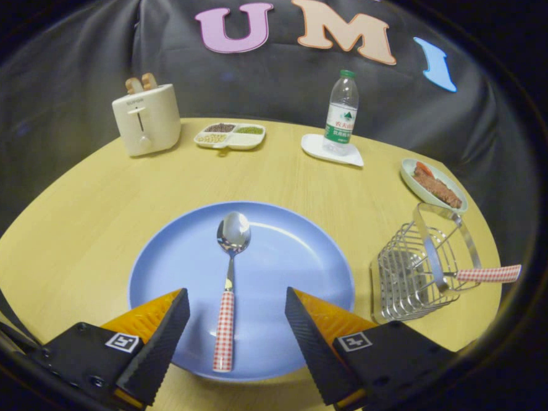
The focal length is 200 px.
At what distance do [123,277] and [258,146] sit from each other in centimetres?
39.3

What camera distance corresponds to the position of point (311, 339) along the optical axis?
0.083 meters

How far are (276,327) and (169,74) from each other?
0.905 m

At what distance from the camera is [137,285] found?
0.477 feet

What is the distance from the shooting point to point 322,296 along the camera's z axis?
0.584 ft

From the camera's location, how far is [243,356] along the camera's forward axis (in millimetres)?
125

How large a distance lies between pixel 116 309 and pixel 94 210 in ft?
0.703

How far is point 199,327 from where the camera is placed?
14.2cm

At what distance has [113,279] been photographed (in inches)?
6.60

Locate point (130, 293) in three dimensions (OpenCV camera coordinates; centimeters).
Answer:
(-12.7, 9.2, 13.2)

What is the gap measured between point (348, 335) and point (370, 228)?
0.753ft

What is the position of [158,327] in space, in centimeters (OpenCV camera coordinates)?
(-5.8, 7.5, 7.4)

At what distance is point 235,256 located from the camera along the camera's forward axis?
209mm

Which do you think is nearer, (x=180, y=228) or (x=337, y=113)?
(x=180, y=228)

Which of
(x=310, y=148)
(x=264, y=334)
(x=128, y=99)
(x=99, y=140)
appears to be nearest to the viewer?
(x=264, y=334)

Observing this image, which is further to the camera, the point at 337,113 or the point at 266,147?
the point at 266,147

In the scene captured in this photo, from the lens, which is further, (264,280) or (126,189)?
(126,189)

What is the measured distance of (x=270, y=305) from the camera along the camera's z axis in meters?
0.172

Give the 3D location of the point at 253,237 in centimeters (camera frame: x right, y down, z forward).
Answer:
(-2.3, 4.2, 23.1)

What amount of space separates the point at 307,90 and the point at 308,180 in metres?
0.449

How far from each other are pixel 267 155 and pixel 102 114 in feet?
2.549

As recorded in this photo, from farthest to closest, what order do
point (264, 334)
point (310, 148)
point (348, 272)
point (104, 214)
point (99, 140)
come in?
1. point (99, 140)
2. point (310, 148)
3. point (104, 214)
4. point (348, 272)
5. point (264, 334)

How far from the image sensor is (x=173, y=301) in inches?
4.29
